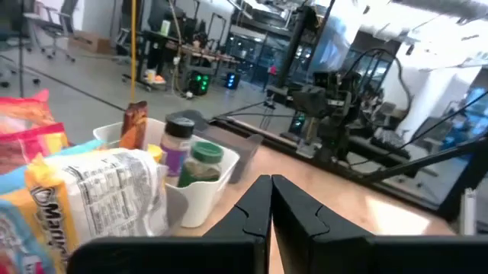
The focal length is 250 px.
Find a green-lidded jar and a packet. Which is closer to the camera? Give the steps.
Green-lidded jar: at (200, 170), depth ≈ 31.9 cm
Packet: at (99, 195), depth ≈ 15.1 cm
Depths: 15.1 < 31.9
Answer: packet
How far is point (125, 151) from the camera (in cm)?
18.0
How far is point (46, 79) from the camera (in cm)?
330.3
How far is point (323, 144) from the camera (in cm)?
75.6
